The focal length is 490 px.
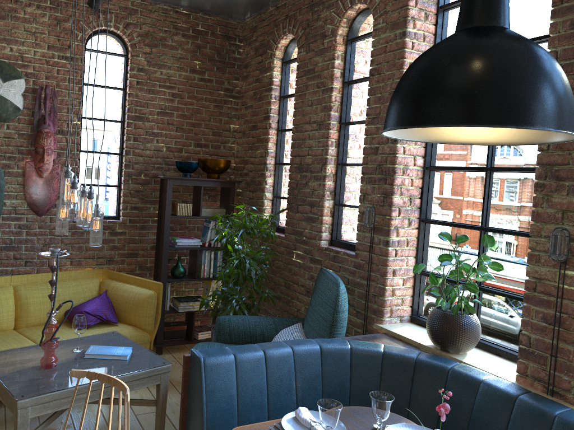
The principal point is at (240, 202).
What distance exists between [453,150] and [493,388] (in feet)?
4.67

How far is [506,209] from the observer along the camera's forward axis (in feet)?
8.96

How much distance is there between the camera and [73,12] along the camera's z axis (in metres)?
4.37

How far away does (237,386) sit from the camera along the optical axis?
95.4 inches

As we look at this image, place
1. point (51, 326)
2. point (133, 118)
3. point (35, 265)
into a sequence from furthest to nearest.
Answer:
point (133, 118) → point (35, 265) → point (51, 326)

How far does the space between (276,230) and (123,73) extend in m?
2.10

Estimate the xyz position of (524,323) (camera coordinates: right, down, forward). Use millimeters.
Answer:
(1333, 568, 2314)

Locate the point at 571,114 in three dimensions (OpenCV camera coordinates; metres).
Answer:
(0.85, -0.23, 1.27)

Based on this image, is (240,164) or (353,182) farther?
(240,164)

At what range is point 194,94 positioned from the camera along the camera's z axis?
16.2 ft

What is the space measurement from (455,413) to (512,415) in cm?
28

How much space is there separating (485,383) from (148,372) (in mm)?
1848

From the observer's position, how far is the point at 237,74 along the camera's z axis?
5.12m

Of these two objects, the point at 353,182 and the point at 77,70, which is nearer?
the point at 353,182

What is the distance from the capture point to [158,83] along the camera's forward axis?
4770mm

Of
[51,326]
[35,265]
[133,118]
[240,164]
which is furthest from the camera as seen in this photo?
[240,164]

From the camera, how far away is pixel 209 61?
4.97 meters

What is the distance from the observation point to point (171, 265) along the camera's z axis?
4956 mm

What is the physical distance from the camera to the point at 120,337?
352 cm

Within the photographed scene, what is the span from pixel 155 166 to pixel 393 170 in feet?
8.10

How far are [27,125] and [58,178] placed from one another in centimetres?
52

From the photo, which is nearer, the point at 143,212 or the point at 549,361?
the point at 549,361

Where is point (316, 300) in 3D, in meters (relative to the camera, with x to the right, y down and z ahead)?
(0.52, 0.66, 3.30)
